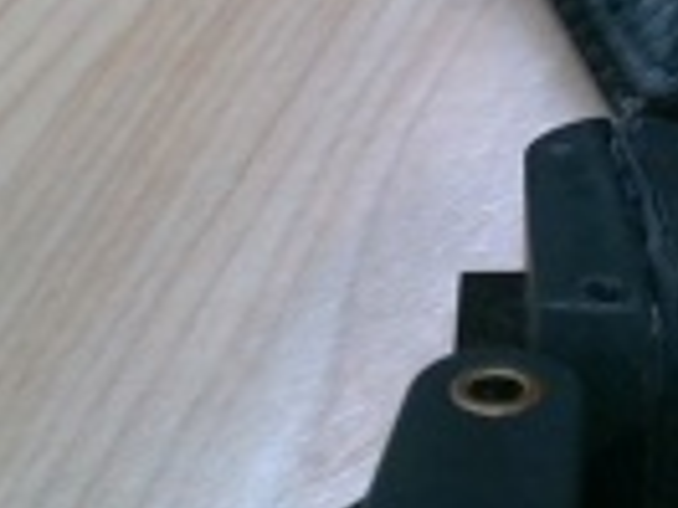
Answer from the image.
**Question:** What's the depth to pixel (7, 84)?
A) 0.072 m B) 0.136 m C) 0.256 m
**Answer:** B) 0.136 m

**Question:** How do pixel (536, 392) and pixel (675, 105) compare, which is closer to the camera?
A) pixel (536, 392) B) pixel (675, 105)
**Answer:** A) pixel (536, 392)

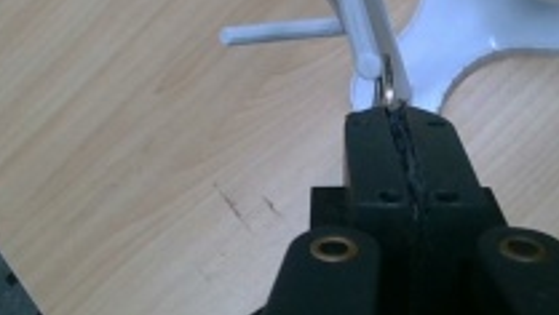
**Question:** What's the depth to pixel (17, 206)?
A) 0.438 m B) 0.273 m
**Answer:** A) 0.438 m

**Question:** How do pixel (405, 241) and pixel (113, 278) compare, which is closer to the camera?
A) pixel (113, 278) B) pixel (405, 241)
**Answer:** B) pixel (405, 241)

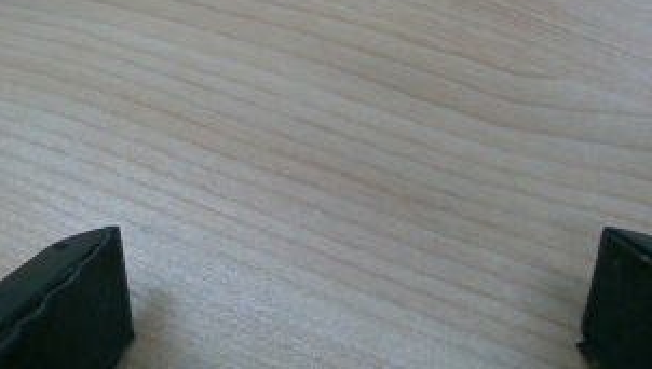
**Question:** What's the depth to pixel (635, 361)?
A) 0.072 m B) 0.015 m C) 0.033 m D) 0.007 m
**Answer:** A) 0.072 m

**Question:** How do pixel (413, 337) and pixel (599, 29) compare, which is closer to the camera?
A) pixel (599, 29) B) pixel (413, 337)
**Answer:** B) pixel (413, 337)

